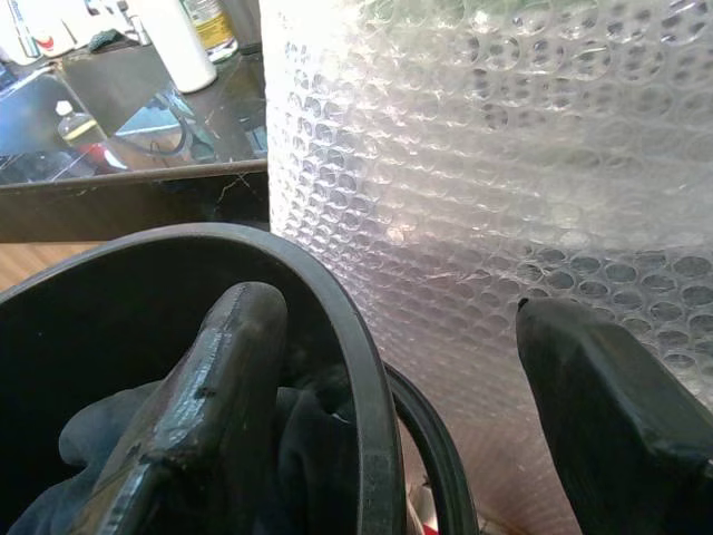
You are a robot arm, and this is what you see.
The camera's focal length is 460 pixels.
(1) Which is closest to the camera between pixel (357,224) and pixel (671,205)? Answer in a sentence.
Solution: Of the two, pixel (357,224) and pixel (671,205), the one nearest the camera is pixel (671,205).
(2) Where along the depth axis is pixel (693,145), counting from the camera? Answer in a sentence.
Solution: Along the camera's viewing axis, pixel (693,145) is 10.6 centimetres out.
(3) What is the depth value of pixel (681,48)? Answer in a sentence.
Solution: The estimated depth of pixel (681,48) from the camera is 9.7 centimetres.
